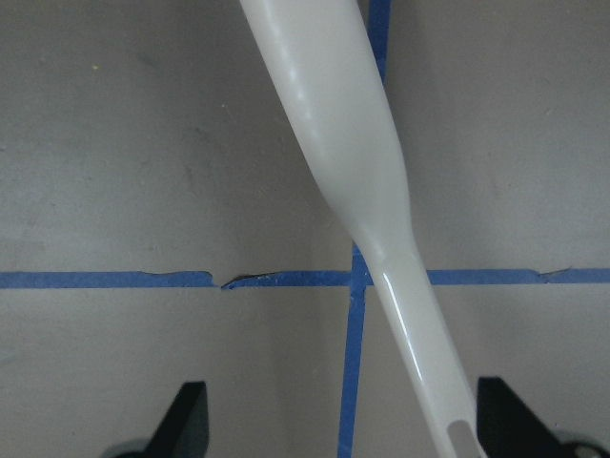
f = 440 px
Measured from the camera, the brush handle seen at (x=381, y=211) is 180 millimetres away.
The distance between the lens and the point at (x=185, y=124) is 216 millimetres.
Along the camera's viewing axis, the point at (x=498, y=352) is 280 millimetres out.
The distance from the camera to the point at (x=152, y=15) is 198 millimetres.
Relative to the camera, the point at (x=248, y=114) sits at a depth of 217 millimetres.
